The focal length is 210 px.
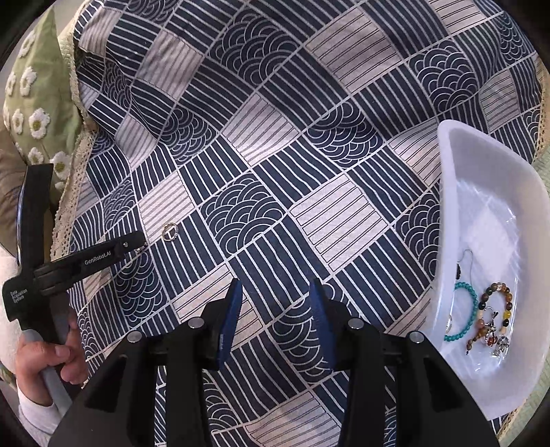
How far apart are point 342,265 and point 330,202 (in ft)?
0.204

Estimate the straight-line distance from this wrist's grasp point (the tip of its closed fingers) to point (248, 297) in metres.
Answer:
0.062

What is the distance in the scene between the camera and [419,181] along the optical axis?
19.2 centimetres

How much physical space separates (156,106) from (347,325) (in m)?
0.308

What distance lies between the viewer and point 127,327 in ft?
0.604

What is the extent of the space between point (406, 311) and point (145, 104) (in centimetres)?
38.6

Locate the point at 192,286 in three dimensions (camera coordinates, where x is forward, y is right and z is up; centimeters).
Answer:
(19.2, -8.0, -5.7)

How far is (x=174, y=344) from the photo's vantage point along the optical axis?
64mm

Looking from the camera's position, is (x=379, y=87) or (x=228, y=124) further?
(x=228, y=124)

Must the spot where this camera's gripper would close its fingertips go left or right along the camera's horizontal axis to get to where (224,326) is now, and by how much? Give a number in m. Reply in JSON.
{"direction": "left", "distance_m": 0.021}

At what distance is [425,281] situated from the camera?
0.519ft

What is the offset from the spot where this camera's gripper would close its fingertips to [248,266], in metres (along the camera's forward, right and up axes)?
(0.062, -0.023, 0.001)

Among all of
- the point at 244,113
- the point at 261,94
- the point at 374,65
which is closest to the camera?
the point at 374,65

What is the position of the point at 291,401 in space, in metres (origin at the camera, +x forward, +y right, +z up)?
(0.140, 0.016, -0.152)

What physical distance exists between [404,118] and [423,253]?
14.5 cm

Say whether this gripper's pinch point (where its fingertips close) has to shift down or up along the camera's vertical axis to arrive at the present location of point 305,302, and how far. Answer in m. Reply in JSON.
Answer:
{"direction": "down", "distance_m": 0.027}

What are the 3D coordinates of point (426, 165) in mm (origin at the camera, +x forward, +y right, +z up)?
(196, 183, 75)

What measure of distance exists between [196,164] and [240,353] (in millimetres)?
221

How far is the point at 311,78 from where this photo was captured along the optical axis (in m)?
0.175

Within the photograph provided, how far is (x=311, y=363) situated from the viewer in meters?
0.151

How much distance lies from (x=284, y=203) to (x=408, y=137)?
0.562ft

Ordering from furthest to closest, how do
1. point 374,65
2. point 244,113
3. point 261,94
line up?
point 244,113 → point 261,94 → point 374,65

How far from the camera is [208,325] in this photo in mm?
79

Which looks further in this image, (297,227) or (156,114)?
(156,114)

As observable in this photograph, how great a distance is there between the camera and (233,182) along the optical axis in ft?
0.746

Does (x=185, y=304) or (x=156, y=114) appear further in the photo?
(x=156, y=114)

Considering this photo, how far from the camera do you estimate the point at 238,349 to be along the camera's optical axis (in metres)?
0.164
